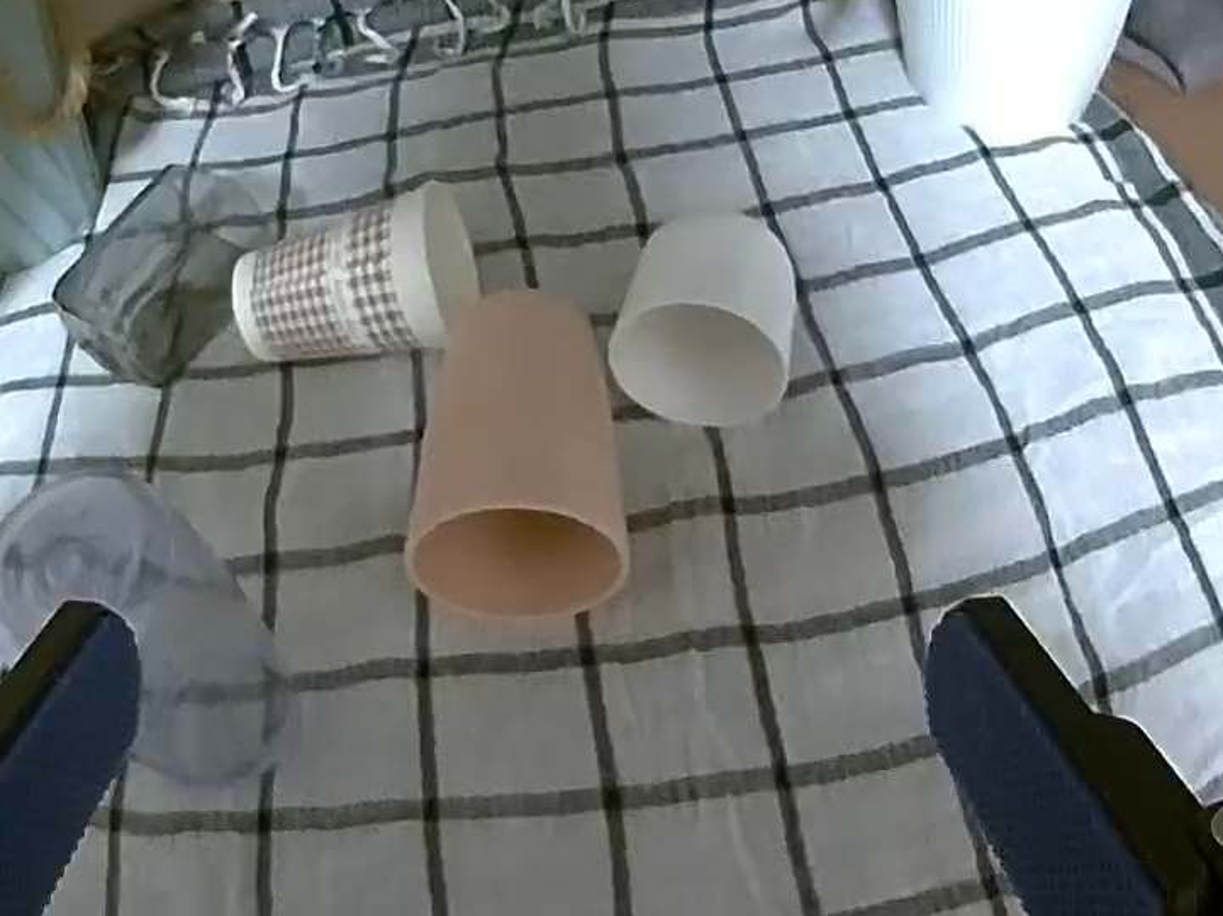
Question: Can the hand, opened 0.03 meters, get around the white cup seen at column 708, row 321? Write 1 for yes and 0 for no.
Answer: 0

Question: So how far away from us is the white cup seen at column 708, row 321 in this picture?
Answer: 0.376 meters.

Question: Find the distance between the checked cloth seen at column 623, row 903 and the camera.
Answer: 0.287 meters.

